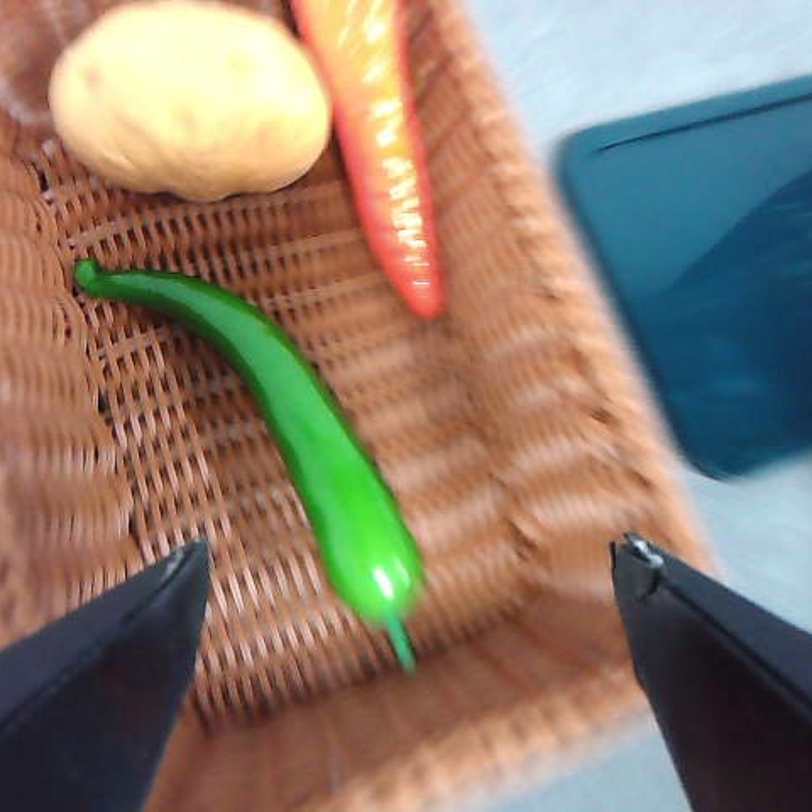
Question: Is the pale yellow fruit seen at (188, 98) on the gripper's line, within 2 inches? (Y/N)
Answer: N

Question: Gripper frame: the red-orange fruit seen at (378, 153)'s up/down offset from the tool axis? I need it in inches. Count down as positive.
Answer: -2.4

Question: find the forward offset of the red-orange fruit seen at (378, 153) from the fingertips along the gripper's pointing direction
I need it in inches.
Answer: 6.6

Question: Side of the glossy green pepper seen at (293, 425) with respect to the end effector: left or right?
Answer: left

Question: Does the red-orange fruit seen at (378, 153) lie on the left-hand or right-hand side of the gripper?
Answer: left

Question: Along the gripper's forward direction, how far do the fingertips have left to the pale yellow fruit seen at (188, 98)? I need it in inches.
Answer: 5.9

